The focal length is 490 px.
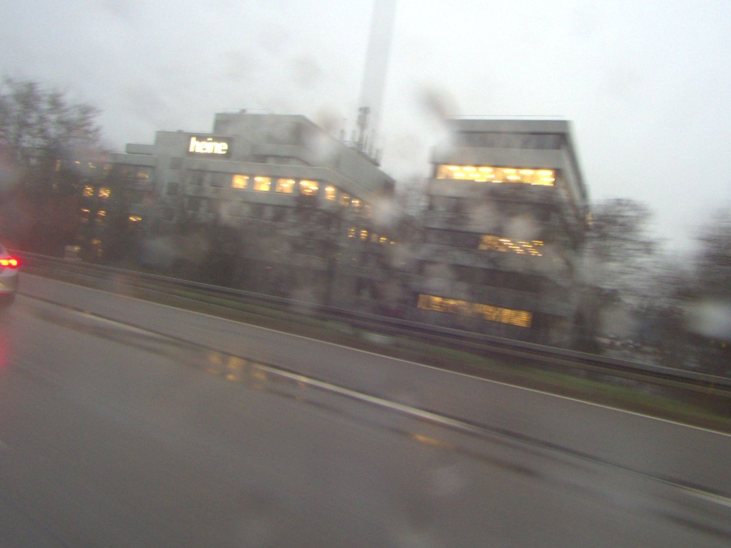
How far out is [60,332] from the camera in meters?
8.26

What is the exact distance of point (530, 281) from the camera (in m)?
14.3

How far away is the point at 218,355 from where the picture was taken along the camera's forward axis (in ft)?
27.5

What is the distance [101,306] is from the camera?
43.8 feet

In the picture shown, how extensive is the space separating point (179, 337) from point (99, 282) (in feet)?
37.7

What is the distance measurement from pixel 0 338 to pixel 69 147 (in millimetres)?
21388

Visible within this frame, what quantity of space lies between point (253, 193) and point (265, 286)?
26.9 meters

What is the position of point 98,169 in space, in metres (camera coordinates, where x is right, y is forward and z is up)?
(-14.36, 27.80, 5.43)

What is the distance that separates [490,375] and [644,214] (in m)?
21.3

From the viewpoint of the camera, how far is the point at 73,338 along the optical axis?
7.92m

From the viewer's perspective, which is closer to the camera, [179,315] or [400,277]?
[179,315]

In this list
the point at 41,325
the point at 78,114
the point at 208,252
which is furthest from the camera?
the point at 208,252

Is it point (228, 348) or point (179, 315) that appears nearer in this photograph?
point (228, 348)

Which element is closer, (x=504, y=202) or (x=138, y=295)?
(x=138, y=295)

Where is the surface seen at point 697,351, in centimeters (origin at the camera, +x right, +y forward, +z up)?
(733, 1019, -165)

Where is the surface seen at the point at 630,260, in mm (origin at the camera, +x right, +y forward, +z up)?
(14737, 25968, 699)

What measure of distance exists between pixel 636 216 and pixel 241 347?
958 inches

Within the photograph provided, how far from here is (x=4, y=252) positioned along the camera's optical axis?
8941 millimetres

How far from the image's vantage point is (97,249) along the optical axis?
5205 cm

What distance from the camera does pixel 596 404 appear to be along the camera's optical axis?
7.91 meters

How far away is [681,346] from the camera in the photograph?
1115 cm

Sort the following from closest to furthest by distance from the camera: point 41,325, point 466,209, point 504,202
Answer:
point 41,325 → point 504,202 → point 466,209

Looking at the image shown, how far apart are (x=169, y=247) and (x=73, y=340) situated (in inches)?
1639
